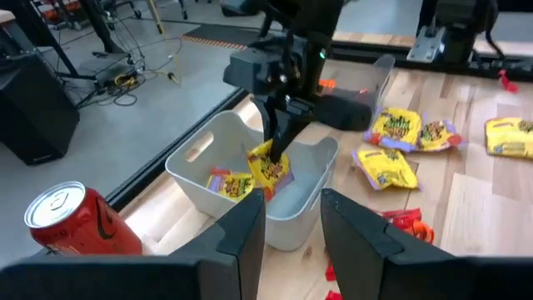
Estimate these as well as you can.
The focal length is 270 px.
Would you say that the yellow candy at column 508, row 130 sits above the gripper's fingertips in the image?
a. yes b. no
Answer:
a
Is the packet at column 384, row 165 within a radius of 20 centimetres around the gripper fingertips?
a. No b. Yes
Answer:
a
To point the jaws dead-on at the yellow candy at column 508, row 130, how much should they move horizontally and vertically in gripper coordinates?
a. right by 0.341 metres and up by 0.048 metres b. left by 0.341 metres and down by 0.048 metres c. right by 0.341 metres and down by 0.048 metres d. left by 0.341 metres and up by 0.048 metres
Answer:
c
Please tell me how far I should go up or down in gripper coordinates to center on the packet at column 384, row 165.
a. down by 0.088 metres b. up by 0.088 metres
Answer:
a
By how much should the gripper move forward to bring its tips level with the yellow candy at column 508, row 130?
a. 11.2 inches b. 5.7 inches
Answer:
a
